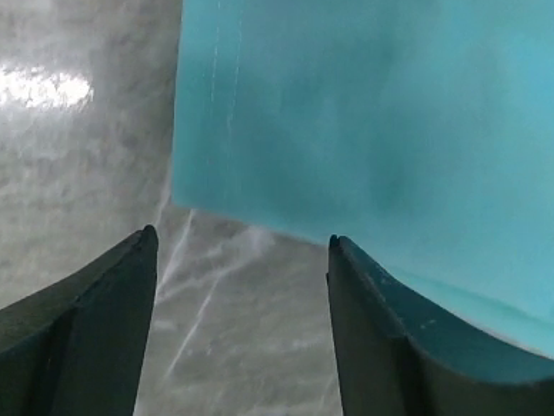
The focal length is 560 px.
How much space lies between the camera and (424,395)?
6.3cm

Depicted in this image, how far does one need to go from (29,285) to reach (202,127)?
90mm

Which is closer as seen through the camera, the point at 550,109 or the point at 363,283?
the point at 363,283

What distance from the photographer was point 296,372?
25.5 cm

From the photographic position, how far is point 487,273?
0.21m

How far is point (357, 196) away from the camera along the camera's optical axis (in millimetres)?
197

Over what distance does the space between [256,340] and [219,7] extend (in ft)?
0.46

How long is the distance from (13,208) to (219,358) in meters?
0.11

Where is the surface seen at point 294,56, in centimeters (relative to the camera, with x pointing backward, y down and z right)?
(-17.4, -4.8, 0.6)

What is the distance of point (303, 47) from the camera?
17.3 centimetres

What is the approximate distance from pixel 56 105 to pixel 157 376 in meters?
0.13

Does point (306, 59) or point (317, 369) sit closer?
point (306, 59)

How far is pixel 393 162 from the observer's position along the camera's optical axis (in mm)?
191

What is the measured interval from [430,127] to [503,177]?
33mm

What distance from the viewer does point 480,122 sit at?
7.27 inches

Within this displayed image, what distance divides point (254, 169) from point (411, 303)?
0.10m

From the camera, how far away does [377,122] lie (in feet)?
0.60

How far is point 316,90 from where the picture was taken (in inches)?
7.05

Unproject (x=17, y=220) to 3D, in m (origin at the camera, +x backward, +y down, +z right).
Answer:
(-0.194, 0.004, -0.091)

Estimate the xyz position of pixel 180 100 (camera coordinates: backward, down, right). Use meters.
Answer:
(-0.182, -0.035, -0.032)

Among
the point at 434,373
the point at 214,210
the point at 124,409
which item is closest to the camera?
the point at 434,373

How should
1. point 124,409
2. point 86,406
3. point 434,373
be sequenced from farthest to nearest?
point 124,409
point 86,406
point 434,373

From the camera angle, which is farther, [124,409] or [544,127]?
[544,127]
